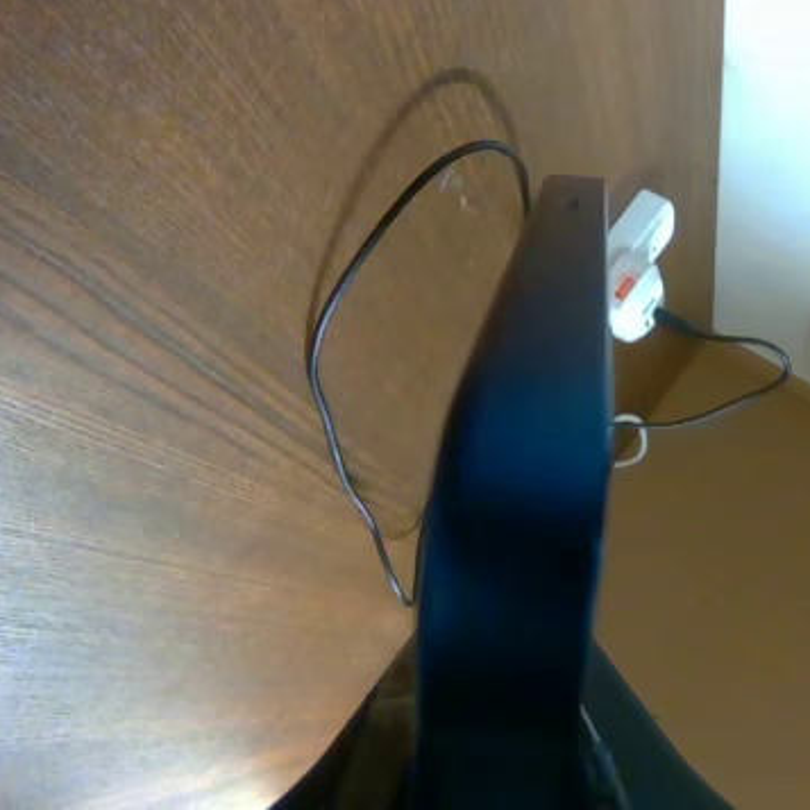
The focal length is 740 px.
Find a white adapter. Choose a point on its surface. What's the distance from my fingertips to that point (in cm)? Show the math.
Where the fingertips would meet: pixel (499, 664), depth ≈ 9.5 cm
White adapter: pixel (638, 234), depth ≈ 54.6 cm
Forward = object depth - fingertip depth = 54.6 - 9.5 = 45.1 cm
Right of the fingertips ≈ 9.8 cm
Down from the fingertips ≈ -15.9 cm
Straight-line distance = sqrt(forward^2 + right^2 + down^2) = sqrt(45.1^2 + 9.8^2 + (-15.9)^2) = 48.8 cm
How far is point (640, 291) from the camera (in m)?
0.53
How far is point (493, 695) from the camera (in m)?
0.06
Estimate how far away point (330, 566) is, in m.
0.49
